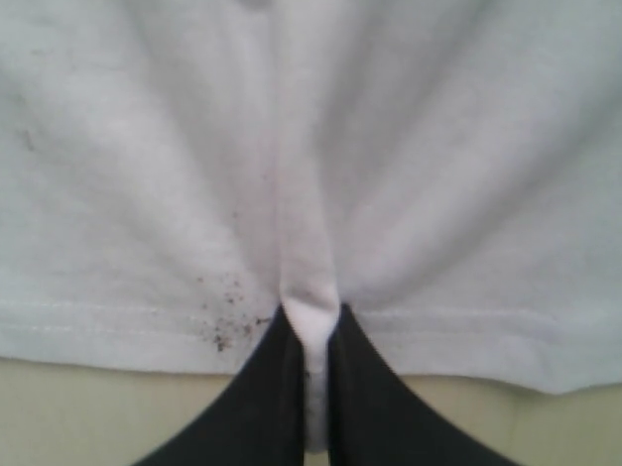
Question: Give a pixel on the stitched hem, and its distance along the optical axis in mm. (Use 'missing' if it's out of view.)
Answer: x=101, y=317, 125 millimetres

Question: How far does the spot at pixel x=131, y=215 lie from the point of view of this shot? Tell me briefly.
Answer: About 111 millimetres from the camera.

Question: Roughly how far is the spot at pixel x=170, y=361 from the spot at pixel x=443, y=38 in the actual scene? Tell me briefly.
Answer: Somewhere around 100 millimetres.

